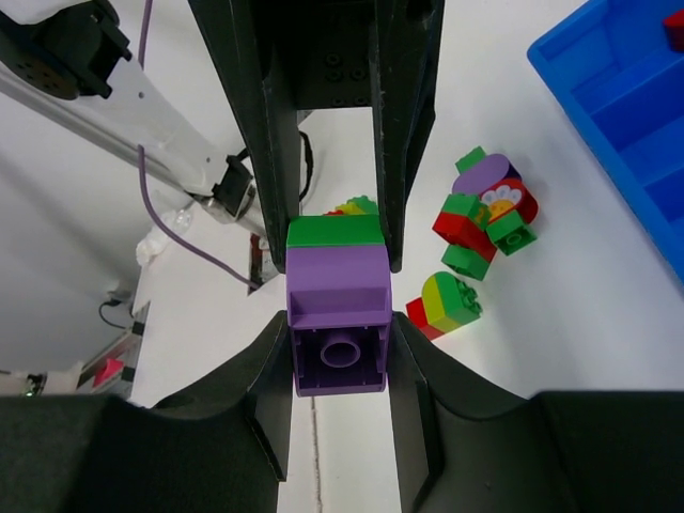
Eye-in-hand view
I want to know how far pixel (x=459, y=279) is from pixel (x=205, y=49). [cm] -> 70.5 cm
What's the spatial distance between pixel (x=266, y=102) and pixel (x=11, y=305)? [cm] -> 163.8 cm
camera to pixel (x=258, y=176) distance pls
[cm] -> 13.8 cm
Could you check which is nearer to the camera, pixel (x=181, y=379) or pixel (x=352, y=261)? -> pixel (x=352, y=261)
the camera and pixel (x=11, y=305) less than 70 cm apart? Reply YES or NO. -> NO
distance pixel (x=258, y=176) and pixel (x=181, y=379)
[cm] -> 68.5 cm
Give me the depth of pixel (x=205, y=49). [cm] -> 80.7 cm
